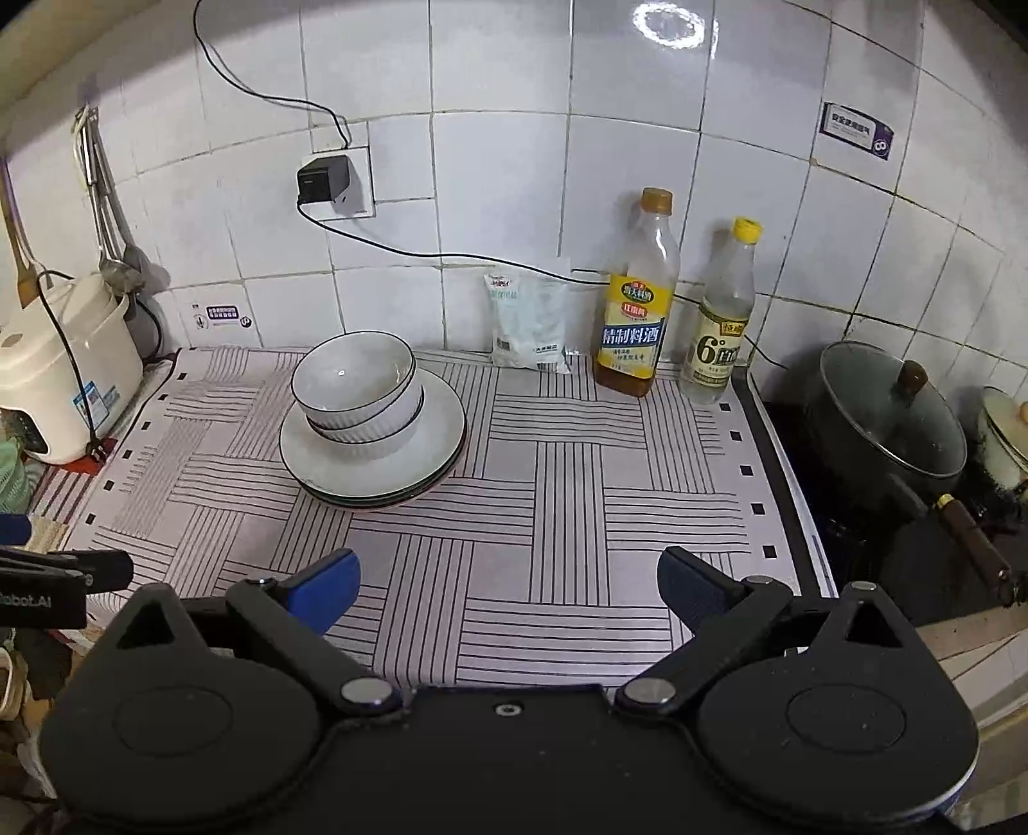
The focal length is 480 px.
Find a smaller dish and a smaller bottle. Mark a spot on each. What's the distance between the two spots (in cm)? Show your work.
Smaller dish: pixel (347, 378), depth ~ 46.9 cm
Smaller bottle: pixel (730, 297), depth ~ 49.1 cm
Gap across the image ~ 43.7 cm
Depth gap = 49.1 - 46.9 = 2.2 cm
Total distance = sqrt(gap across the image**2 + depth gap**2) = sqrt(43.7**2 + 2.2**2) = 43.8 cm
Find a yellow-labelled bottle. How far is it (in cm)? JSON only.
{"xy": [640, 291], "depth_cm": 50.2}
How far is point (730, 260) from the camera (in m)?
0.475
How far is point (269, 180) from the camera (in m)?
0.486
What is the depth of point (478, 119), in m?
0.439
